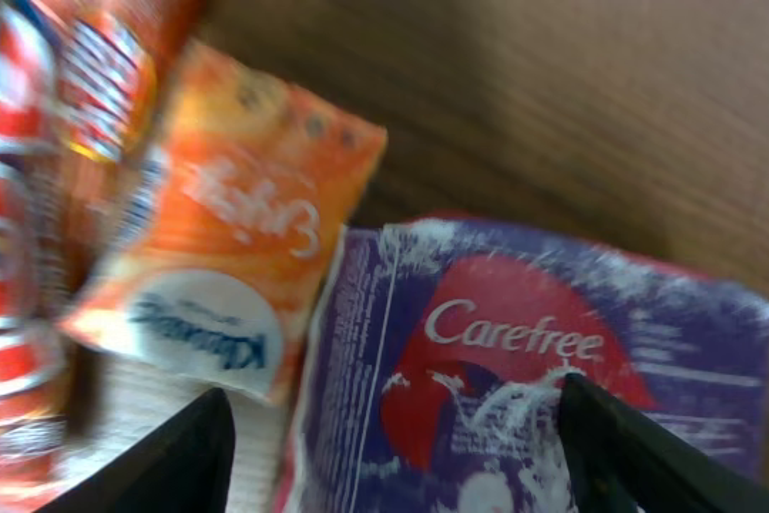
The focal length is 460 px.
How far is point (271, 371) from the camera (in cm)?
10.1
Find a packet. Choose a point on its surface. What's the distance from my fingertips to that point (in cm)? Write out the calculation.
Where the fingertips would meet: pixel (383, 424), depth ≈ 9.5 cm
Packet: pixel (200, 294), depth ≈ 9.7 cm
Ahead = object depth - fingertip depth = 9.7 - 9.5 = 0.2 cm
Right of the fingertips ≈ -3.9 cm
Down from the fingertips ≈ -2.7 cm
Straight-line distance = √(ahead² + right² + down²) = √(0.2² + (-3.9)² + (-2.7)²) = 4.7 cm
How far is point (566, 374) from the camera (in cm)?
9.3
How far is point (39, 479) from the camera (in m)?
0.097
